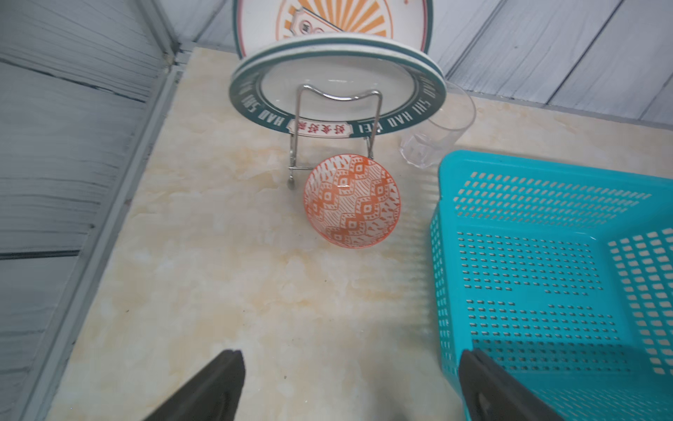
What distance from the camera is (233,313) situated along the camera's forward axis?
267mm

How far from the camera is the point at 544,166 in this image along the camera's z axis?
10.68 inches

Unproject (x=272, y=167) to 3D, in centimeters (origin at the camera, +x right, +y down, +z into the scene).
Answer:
(-10.3, -7.3, 33.5)

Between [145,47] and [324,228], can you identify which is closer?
[324,228]

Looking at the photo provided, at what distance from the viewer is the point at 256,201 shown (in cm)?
31.5

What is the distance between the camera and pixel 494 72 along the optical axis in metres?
0.441

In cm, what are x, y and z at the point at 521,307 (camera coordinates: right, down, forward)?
(23.5, 10.6, 31.4)

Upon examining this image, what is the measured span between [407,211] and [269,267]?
0.666 ft

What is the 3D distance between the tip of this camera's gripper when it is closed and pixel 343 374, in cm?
19.8

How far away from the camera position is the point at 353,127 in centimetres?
31.4

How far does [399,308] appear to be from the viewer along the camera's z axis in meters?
0.294

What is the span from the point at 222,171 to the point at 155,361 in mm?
217

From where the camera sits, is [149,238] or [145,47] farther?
[145,47]

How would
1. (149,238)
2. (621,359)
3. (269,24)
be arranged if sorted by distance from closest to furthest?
(269,24)
(149,238)
(621,359)

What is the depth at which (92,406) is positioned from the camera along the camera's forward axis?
223 mm

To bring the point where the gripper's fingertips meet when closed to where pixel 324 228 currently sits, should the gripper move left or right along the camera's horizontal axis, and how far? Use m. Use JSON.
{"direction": "left", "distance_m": 0.026}

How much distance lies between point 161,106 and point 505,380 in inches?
19.76

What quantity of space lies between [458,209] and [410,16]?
216 mm

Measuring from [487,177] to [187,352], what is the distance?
0.381 m

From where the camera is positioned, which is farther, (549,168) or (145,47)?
(145,47)

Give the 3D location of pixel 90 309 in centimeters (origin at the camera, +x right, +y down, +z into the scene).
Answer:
(-27.0, 8.6, 24.9)

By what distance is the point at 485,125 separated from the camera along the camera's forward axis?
1.404ft

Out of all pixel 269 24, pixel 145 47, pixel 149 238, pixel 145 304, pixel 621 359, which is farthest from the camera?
pixel 145 47

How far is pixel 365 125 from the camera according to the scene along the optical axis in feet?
1.008

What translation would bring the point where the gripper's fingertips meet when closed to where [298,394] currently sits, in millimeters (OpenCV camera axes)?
(-50, 120, 154)

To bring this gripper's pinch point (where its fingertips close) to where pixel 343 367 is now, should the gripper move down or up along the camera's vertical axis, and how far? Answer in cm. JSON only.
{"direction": "down", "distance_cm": 10.1}

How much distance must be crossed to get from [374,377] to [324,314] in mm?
85
